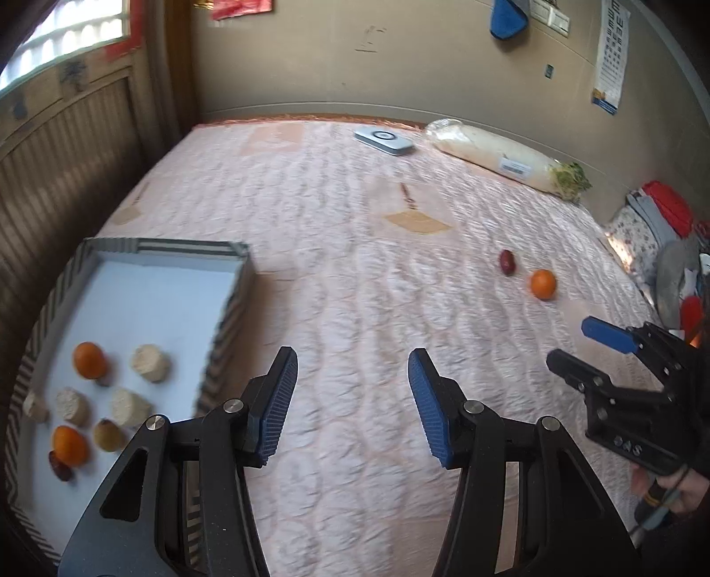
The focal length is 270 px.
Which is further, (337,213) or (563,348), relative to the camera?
(337,213)

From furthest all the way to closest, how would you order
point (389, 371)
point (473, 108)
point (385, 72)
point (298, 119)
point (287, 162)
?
point (473, 108) → point (385, 72) → point (298, 119) → point (287, 162) → point (389, 371)

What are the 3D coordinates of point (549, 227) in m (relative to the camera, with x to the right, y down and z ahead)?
(0.301, -0.094, 0.328)

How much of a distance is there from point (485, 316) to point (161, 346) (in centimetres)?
27.6

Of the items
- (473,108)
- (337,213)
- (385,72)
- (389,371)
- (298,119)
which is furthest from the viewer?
(473,108)

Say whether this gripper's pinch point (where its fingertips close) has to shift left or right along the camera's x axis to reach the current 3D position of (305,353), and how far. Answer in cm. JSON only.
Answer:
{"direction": "left", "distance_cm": 3.2}

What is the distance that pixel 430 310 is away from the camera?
0.223m

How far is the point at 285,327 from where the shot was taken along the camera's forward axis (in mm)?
201

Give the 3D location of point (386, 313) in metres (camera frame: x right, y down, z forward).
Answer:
(0.028, 0.019, 0.218)

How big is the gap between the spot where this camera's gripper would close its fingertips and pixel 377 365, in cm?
6.6

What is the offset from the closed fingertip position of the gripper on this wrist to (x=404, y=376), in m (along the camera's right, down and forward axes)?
(0.039, 0.027, 0.056)

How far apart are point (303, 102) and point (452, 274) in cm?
65.1

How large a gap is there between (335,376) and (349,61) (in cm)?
73.3

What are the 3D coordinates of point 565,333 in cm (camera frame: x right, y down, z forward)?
(22.0, 4.4, 21.6)

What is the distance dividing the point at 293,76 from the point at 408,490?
2.696 feet

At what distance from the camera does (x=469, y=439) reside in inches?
2.61

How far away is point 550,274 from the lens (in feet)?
0.758

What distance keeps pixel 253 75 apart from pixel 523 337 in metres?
0.807

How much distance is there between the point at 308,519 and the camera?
121 mm

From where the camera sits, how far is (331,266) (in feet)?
0.798

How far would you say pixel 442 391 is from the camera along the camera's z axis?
0.086 m

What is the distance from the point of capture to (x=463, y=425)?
0.235 feet

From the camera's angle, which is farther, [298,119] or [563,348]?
[298,119]

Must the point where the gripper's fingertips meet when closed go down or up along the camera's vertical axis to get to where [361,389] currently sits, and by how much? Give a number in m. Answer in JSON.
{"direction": "down", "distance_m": 0.033}

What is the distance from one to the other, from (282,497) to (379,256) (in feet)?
0.706

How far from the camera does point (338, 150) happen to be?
0.391 meters

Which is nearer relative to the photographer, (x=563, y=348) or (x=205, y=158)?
(x=563, y=348)
